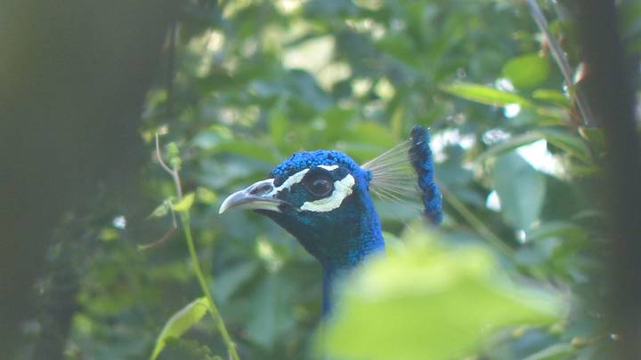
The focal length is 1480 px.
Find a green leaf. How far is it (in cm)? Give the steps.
Location: (485, 94)
Edges: (442, 87), (531, 104)
Apparent size = sqrt((531 - 442)^2 + (104 - 87)^2) = 91 px
Physical size: about 5.1 cm
Depth = focal length * physical size / apparent size = 1480 * 5.1 / 91 = 82.9 cm
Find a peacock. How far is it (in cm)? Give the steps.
Location: (342, 200)
Edges: (221, 212), (433, 177)
Apparent size = sqrt((433 - 221)^2 + (212 - 177)^2) = 215 px
Physical size: about 13.2 cm
Depth = focal length * physical size / apparent size = 1480 * 13.2 / 215 = 90.9 cm
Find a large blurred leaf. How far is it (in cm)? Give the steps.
Location: (518, 189)
Edges: (507, 154), (529, 226)
Apparent size = sqrt((529 - 507)^2 + (226 - 154)^2) = 75 px
Physical size: about 4.7 cm
Depth = focal length * physical size / apparent size = 1480 * 4.7 / 75 = 92.7 cm
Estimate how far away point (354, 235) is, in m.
0.91
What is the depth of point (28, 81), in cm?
66.9
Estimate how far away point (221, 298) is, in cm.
107.4
